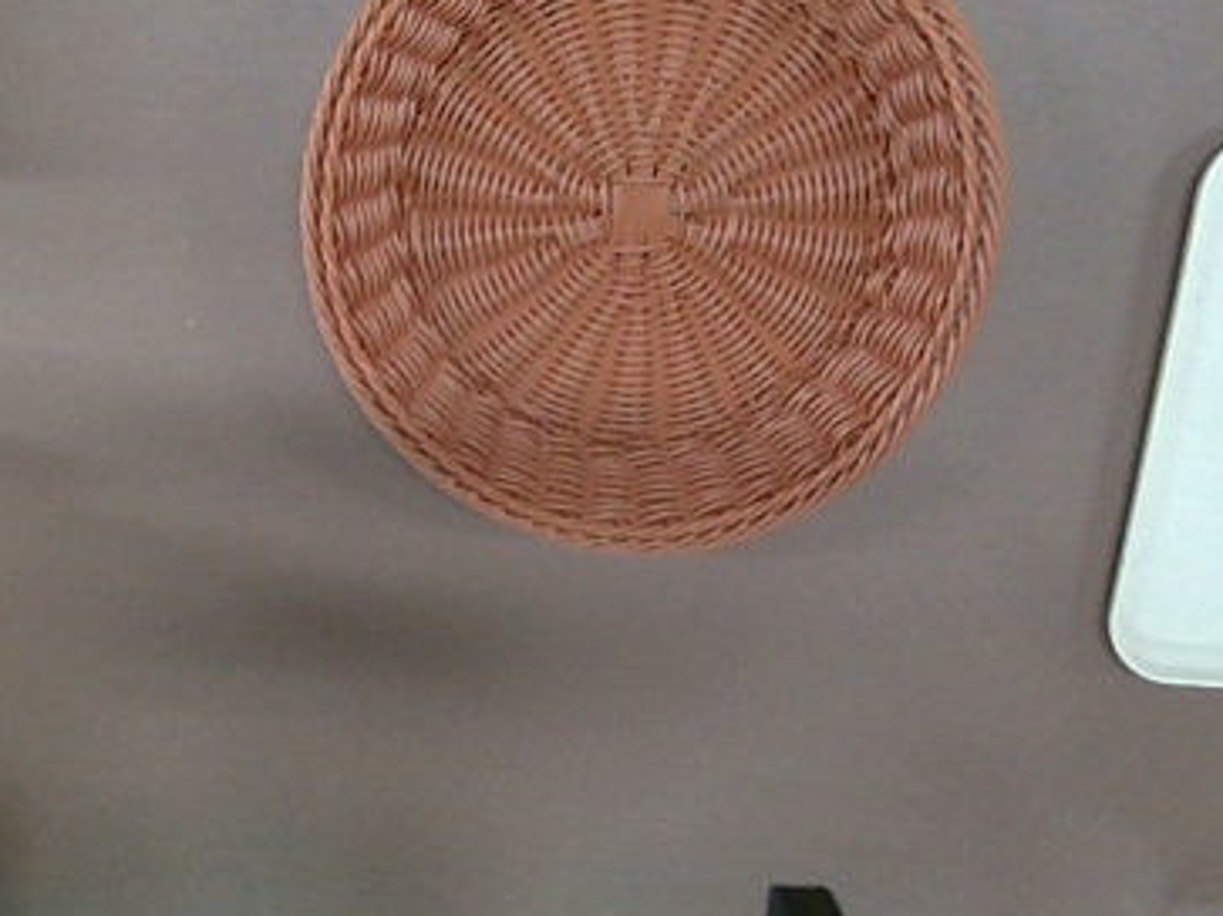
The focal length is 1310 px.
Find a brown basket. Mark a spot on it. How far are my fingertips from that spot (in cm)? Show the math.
Where the fingertips would meet: pixel (390, 904), depth ≈ 16.3 cm
Brown basket: pixel (655, 156), depth ≈ 58.7 cm
Forward = object depth - fingertip depth = 58.7 - 16.3 = 42.4 cm
Right of the fingertips ≈ 8.7 cm
Down from the fingertips ≈ -20.0 cm
Straight-line distance = √(forward² + right² + down²) = √(42.4² + 8.7² + (-20.0)²) = 47.7 cm
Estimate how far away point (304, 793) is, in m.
0.703
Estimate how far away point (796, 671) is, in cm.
66.3
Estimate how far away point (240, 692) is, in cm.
69.0
